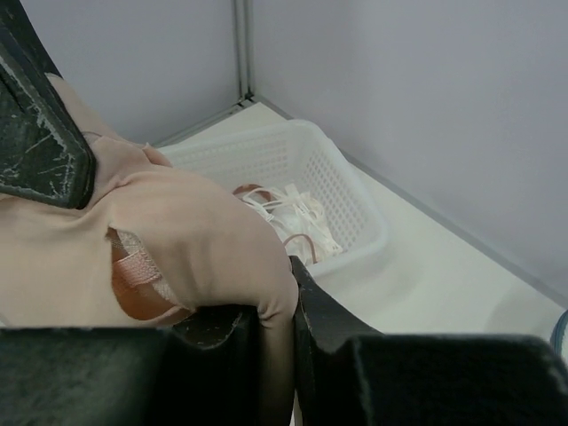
Out of the spot at (493, 93) and the spot at (282, 86), the one further from the camera is the spot at (282, 86).
Straight-line distance, the bra at (178, 231) to the spot at (564, 158): 503 mm.
From the viewpoint of this photo, the bra at (178, 231) is 85 mm away.
